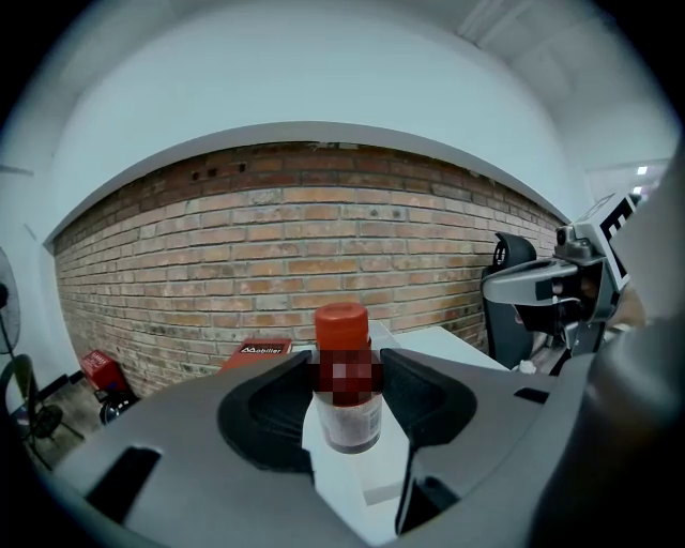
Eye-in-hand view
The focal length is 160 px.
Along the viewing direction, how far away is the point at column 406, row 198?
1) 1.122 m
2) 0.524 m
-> 2
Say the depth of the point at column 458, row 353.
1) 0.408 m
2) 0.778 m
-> 1
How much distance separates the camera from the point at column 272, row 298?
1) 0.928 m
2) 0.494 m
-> 2
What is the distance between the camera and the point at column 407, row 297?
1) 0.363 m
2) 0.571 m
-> 2
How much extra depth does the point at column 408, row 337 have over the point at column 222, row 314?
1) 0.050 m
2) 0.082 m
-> 2
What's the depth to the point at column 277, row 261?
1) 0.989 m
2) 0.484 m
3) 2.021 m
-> 2
